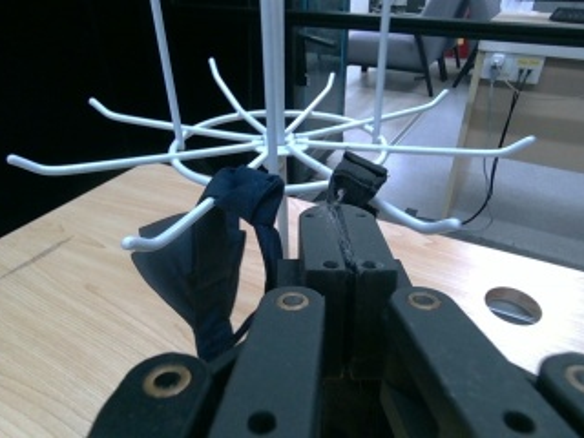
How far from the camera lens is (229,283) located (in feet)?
0.577

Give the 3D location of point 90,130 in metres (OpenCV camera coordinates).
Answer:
(-0.595, -0.262, 1.182)

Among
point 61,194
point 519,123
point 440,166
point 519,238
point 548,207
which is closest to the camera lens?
point 61,194

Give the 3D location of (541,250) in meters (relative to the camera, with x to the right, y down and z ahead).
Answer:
(0.948, 0.122, 1.477)

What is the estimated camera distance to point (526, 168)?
2018 millimetres

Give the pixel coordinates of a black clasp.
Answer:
(354, 181)

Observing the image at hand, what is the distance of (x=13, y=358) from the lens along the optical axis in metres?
0.334

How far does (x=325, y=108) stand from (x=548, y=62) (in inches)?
36.65

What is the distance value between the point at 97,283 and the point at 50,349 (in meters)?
0.081

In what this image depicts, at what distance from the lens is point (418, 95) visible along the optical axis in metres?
3.002

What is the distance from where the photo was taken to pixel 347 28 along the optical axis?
1021mm

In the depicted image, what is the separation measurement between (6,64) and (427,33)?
3.317 feet

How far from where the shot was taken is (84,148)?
3.874 feet

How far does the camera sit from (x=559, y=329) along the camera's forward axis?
0.342m

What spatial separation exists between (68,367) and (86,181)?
40.57 inches

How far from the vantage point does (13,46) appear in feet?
3.129

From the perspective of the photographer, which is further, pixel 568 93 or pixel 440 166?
pixel 440 166

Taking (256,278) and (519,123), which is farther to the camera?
(519,123)
